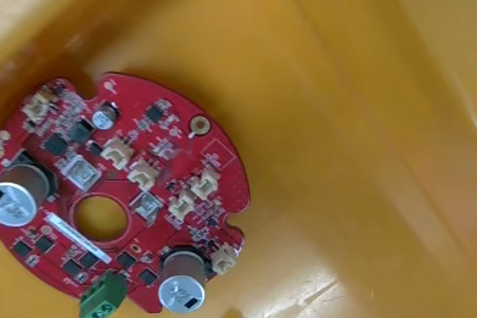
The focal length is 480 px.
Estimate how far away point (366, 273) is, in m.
0.20
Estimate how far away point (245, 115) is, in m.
0.17
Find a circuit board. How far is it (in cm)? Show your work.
Pixel: (169, 172)
Edges: (19, 106), (213, 276)
Apparent span = √((213 - 19)² + (276 - 106)²) = 258 px
Real span ≈ 8.9 cm
Depth = focal length × real span / apparent span = 480 × 8.9 / 258 = 16.6 cm
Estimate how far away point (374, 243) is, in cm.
19.1
